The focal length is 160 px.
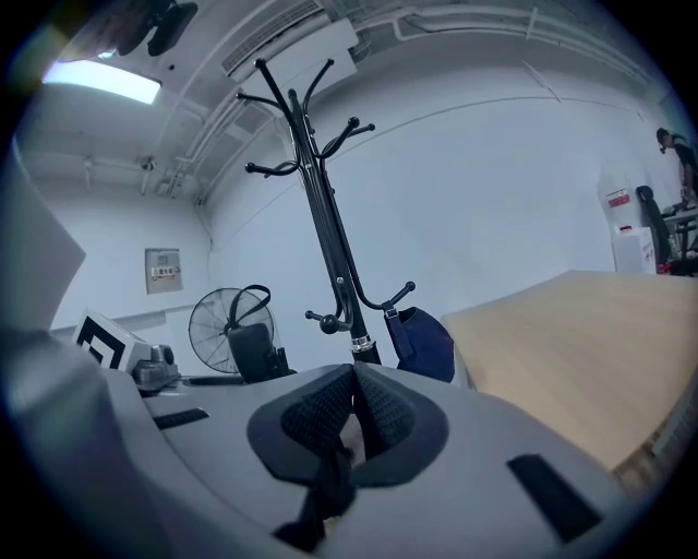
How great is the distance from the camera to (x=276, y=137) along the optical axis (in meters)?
1.418

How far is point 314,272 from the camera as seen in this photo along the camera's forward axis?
1332mm

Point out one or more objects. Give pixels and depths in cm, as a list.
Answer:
- coat stand [326, 229]: 31.2 cm
- navy bag [420, 339]: 28.5 cm

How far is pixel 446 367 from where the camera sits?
28.0 centimetres

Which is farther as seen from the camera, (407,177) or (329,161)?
(329,161)

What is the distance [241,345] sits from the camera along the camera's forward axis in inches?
5.08

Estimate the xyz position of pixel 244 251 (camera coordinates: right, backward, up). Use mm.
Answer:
(-1202, -1656, 318)

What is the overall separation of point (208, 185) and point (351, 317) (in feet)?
9.699

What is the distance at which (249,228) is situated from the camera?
5.308 ft

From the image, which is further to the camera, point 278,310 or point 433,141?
point 278,310

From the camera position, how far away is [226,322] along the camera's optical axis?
132.1 centimetres

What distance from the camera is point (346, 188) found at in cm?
119.9

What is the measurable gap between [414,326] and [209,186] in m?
3.042

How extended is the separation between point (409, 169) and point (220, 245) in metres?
2.350

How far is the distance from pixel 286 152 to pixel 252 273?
1320 mm

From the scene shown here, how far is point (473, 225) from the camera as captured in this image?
2.938ft

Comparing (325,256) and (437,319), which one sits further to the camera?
(437,319)

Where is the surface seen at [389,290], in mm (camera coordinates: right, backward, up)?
(264, -1121, -77)
